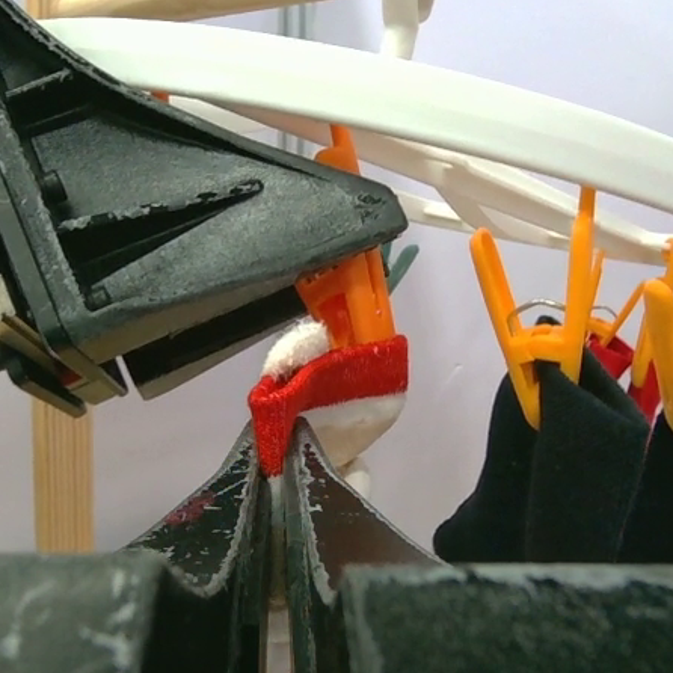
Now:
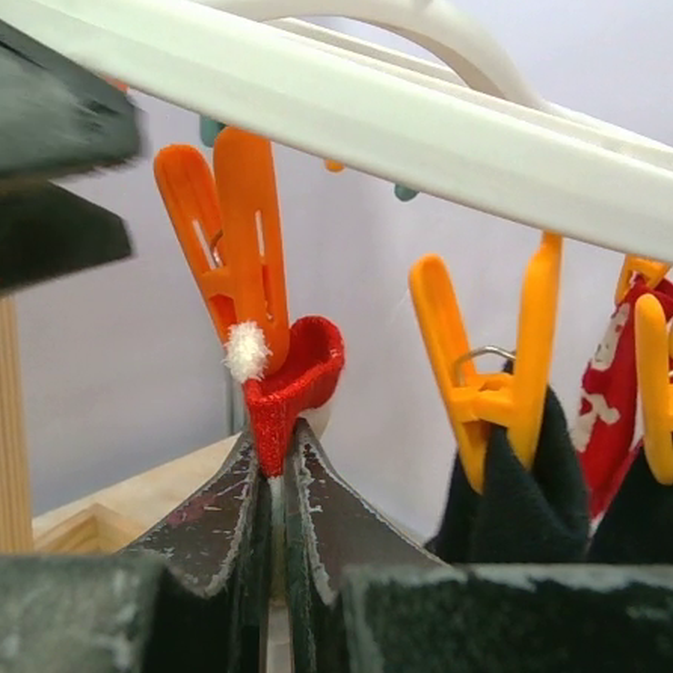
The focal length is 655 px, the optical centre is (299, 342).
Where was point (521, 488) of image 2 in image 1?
moved
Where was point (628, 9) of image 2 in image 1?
[659, 109]
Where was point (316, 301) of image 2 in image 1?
hidden
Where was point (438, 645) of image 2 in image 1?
on the gripper
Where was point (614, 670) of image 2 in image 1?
on the gripper
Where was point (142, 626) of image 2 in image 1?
on the gripper
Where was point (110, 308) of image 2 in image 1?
hidden
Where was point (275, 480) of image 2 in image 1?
on the gripper
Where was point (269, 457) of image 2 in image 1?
on the gripper
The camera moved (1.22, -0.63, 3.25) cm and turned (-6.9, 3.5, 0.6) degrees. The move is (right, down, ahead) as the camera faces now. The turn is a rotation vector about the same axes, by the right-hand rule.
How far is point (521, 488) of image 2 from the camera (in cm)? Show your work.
Same point in image 1: it moved, so can't triangulate
Estimated depth: about 13.7 cm
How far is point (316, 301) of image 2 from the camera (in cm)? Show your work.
Same point in image 1: hidden, so can't triangulate
Estimated depth: about 77.8 cm
